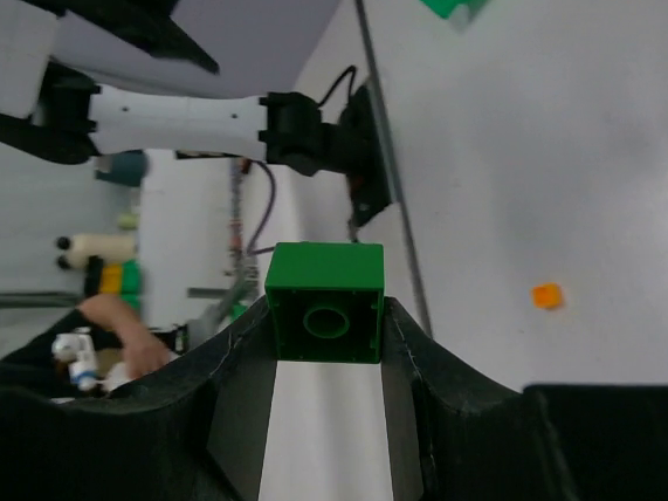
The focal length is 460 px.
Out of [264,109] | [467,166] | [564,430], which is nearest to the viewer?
[564,430]

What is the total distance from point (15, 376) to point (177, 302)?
4.288 feet

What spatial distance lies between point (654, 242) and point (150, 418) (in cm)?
32.9

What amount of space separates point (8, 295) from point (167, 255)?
2.405ft

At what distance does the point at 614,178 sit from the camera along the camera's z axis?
31.8 cm

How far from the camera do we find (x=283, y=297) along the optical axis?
0.427 feet

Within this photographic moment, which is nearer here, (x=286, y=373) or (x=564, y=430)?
(x=564, y=430)

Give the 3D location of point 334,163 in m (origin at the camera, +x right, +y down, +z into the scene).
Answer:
(0.000, -0.113, 0.596)

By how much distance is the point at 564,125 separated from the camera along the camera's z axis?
359mm

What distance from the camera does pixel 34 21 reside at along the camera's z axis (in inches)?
14.12

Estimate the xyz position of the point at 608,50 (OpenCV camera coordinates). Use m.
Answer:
(0.203, -0.147, 0.329)

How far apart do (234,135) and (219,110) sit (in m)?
0.033

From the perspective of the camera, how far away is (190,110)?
20.64 inches

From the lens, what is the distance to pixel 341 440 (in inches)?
25.28

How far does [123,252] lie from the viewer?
7.839 ft

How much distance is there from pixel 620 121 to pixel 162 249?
7.885 feet

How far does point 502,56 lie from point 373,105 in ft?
0.707

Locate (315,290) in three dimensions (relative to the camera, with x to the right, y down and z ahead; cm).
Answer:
(-0.5, 1.1, 13.0)

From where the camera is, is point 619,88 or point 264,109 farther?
point 264,109

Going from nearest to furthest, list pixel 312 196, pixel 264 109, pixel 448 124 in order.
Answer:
pixel 448 124 < pixel 264 109 < pixel 312 196

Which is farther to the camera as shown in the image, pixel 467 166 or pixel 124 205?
pixel 124 205

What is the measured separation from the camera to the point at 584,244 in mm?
334

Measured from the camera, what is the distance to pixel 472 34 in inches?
18.39
